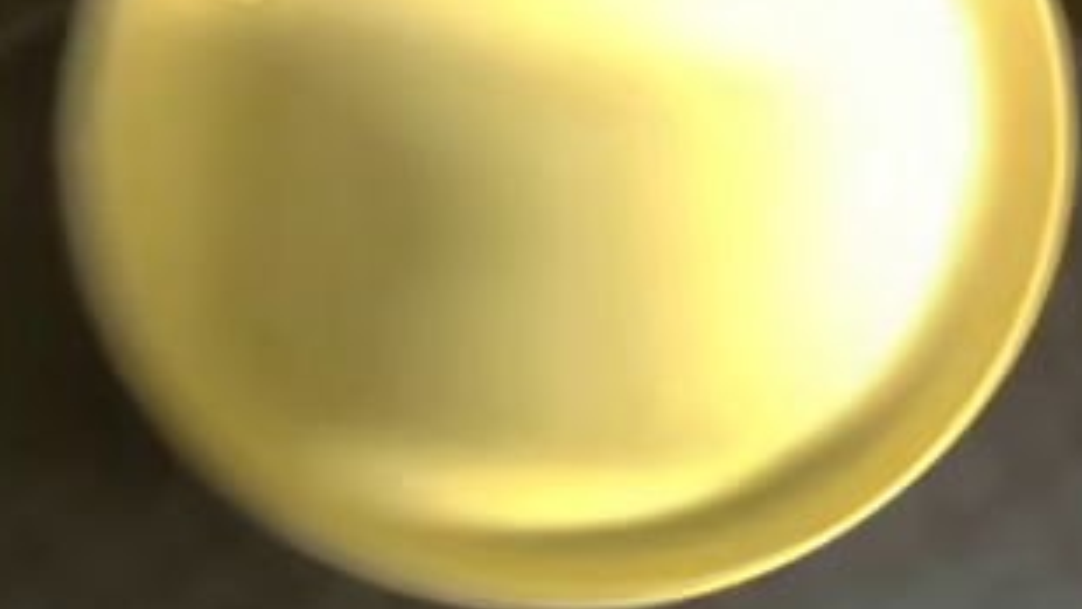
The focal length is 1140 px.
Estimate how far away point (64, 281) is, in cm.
22.5
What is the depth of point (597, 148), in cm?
22.8
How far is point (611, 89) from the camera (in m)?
0.229
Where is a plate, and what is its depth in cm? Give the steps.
Position in the image: (562, 138)
Endpoints: (57, 159), (1073, 159)
Size in the image = 1073 − 57 = 1016 px
Physical size ≈ 19.3 cm
Depth = focal length × physical size ÷ size in the image = 1140 × 19.3 ÷ 1016 = 21.7 cm
